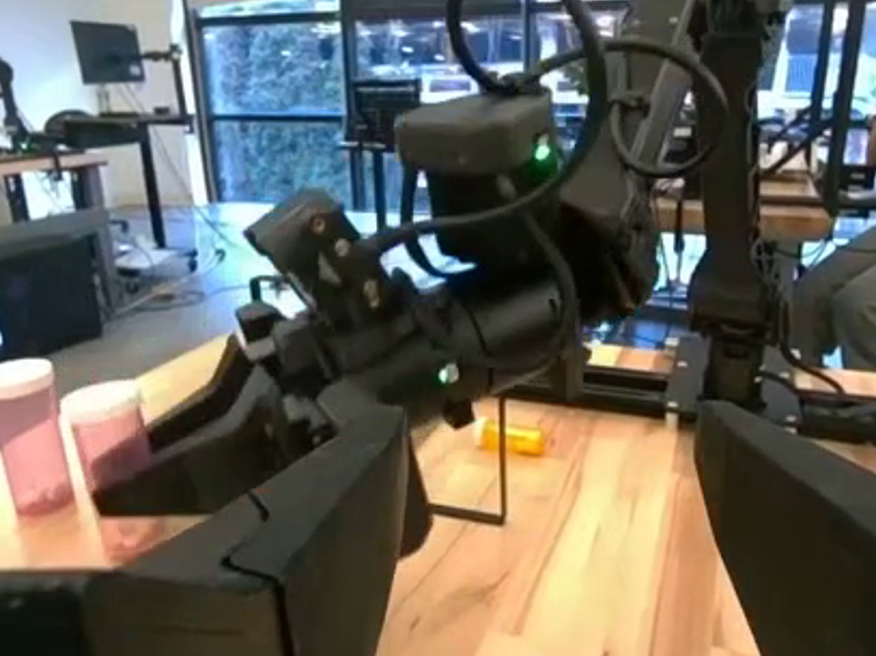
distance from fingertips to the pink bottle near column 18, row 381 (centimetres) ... 26.1
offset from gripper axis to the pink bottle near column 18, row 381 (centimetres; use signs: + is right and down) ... [-20.0, 6.5]
